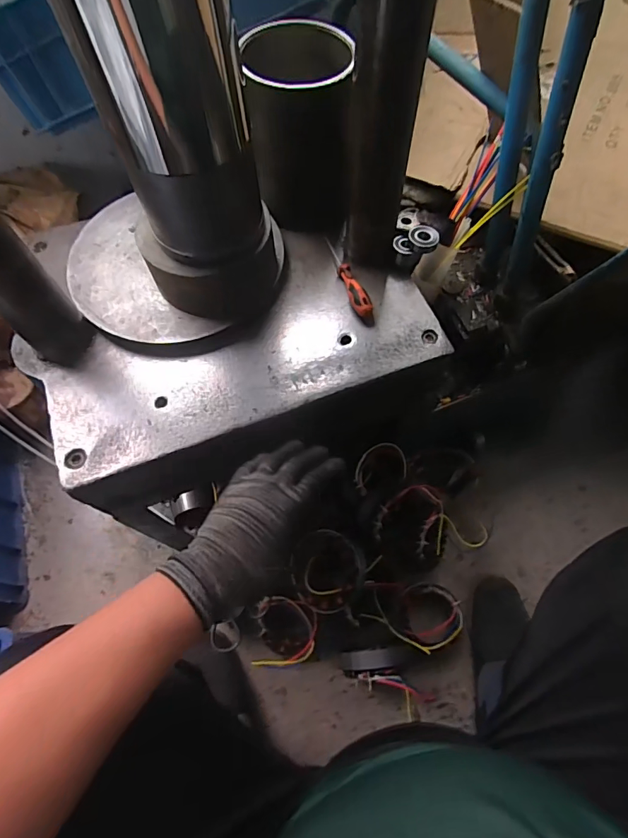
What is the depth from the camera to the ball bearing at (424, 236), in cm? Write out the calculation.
Opposite edges: (408, 238), (440, 238)
Actual span parallel to the image plane ≈ 4.2 cm
Span in pixels = 440 - 408 = 32 px
Focal length ≈ 440 px
Depth = focal length · actual span / span in pixels = 440 · 4.2 / 32 = 57.8 cm
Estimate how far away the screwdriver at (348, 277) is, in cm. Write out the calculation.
Opposite edges: (325, 237), (374, 324)
Actual span parallel to the image plane ≈ 13.2 cm
Span in pixels = √((374 - 325)² + (324 - 237)²) = 100 px
Depth = focal length · actual span / span in pixels = 440 · 13.2 / 100 = 58.1 cm
